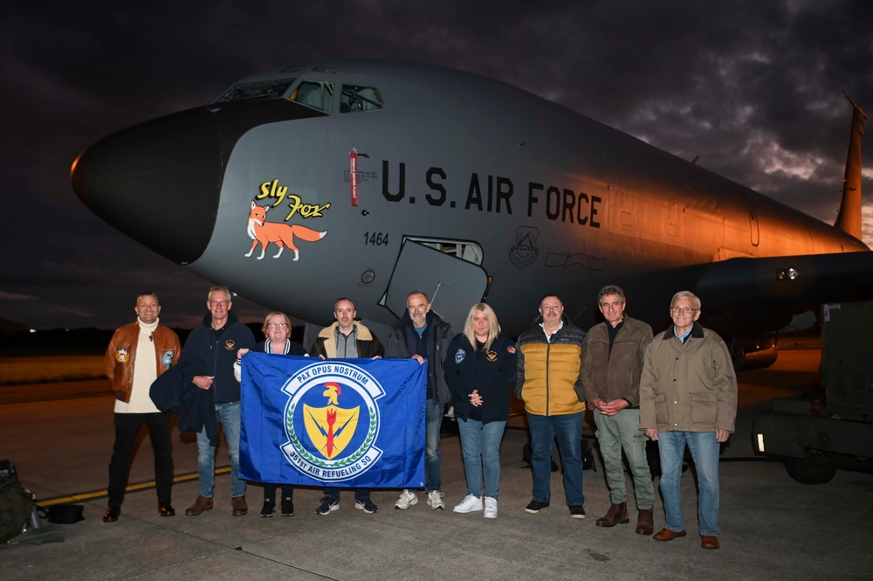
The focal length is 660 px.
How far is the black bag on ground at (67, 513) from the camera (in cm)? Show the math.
Opposite edges: (45, 515), (83, 513)
Physical span ≈ 30.4 cm
Span in the image = √((83 - 45)² + (515 - 513)²) = 38 px
Depth = focal length × physical span / span in the image = 660 × 30.4 / 38 = 528.0 cm
